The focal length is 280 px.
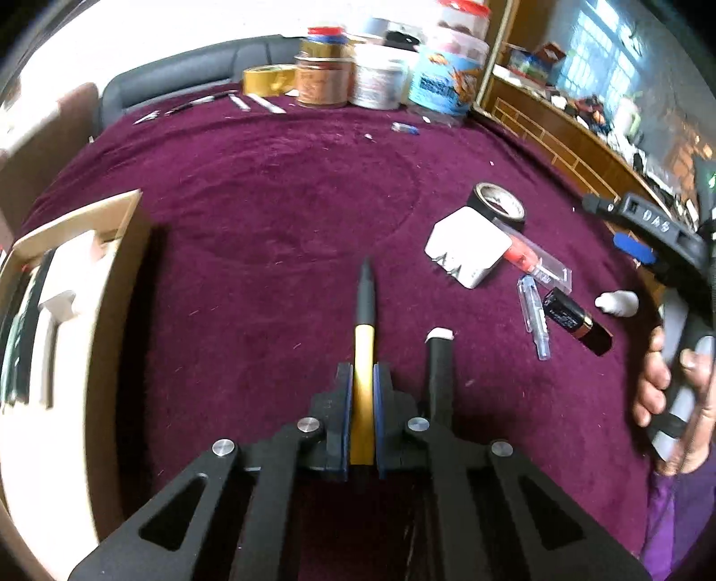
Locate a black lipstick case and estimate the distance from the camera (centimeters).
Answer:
(577,322), 15.7 centimeters

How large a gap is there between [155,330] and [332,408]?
116mm

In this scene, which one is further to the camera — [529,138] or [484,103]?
[484,103]

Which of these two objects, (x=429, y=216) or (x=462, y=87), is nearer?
(x=429, y=216)

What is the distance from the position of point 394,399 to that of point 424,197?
18.6 cm

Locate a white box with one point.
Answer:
[466, 250]

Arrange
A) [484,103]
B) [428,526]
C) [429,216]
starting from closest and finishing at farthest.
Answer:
[428,526] → [429,216] → [484,103]

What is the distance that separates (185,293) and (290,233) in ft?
0.262

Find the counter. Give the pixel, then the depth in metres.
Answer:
[269, 201], 0.194 metres

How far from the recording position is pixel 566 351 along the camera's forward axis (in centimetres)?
15.6

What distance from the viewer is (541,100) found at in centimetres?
67.5

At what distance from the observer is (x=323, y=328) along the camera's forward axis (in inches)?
5.68

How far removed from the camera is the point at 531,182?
0.295 meters

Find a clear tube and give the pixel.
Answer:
(535, 317)

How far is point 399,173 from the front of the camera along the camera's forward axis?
0.792 feet

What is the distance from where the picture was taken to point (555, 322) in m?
0.170

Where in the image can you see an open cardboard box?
(94, 281)

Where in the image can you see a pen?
[365,340]

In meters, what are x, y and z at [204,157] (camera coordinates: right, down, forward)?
(-0.164, -0.155, 0.228)

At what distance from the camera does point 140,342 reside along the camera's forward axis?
12.0 centimetres

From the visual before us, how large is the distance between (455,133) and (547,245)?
228 mm

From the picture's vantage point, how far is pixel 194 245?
163 millimetres

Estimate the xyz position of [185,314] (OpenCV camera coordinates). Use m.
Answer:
(-0.099, 0.007, 0.135)
